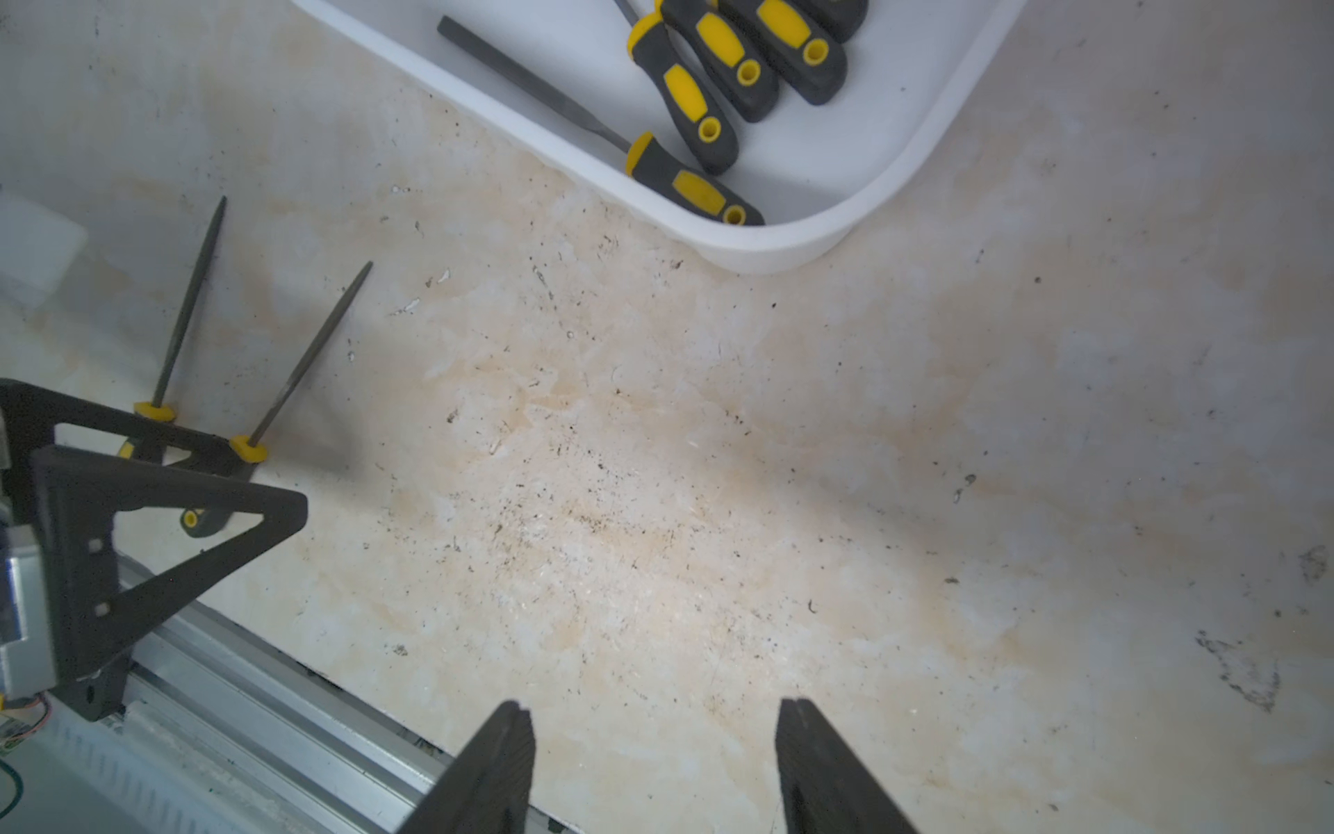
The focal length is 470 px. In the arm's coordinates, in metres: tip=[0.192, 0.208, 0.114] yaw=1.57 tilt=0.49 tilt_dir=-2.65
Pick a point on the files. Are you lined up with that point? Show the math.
Files: pixel (682, 88)
Where the gripper would land: (722, 553)
Gap right in the picture ≈ -0.014 m
Gap up in the picture ≈ 0.169 m
Picture right, in the arm's axes = (cos(yaw), sin(yaw)) = (cos(1.57), sin(1.57)) = (0.001, 1.000)
Picture up, in the arm's axes = (-sin(yaw), cos(yaw)) = (-1.000, 0.001)
Move = gap right × picture right + gap up × picture up = -0.014 × (0.001, 1.000) + 0.169 × (-1.000, 0.001) = (-0.169, -0.014) m
Goal = tip + move = (0.192, 0.208) + (-0.169, -0.014) = (0.023, 0.194) m
Length of the move = √((-0.169)² + (-0.014)²) = 0.170 m
Lined up (within 0.02 m)? 0.170 ≥ 0.02, so no
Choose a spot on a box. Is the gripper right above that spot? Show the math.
Box: pixel (779, 248)
Where the gripper would land: (722, 553)
Gap right in the picture ≈ 0.022 m
Gap up in the picture ≈ 0.094 m
Picture right, in the arm's axes = (cos(yaw), sin(yaw)) = (cos(1.57), sin(1.57)) = (0.001, 1.000)
Picture up, in the arm's axes = (-sin(yaw), cos(yaw)) = (-1.000, 0.001)
Move = gap right × picture right + gap up × picture up = 0.022 × (0.001, 1.000) + 0.094 × (-1.000, 0.001) = (-0.094, 0.022) m
Goal = tip + move = (0.192, 0.208) + (-0.094, 0.022) = (0.098, 0.230) m
Length of the move = √((-0.094)² + 0.022²) = 0.097 m
Lined up (within 0.02 m)? 0.097 ≥ 0.02, so no
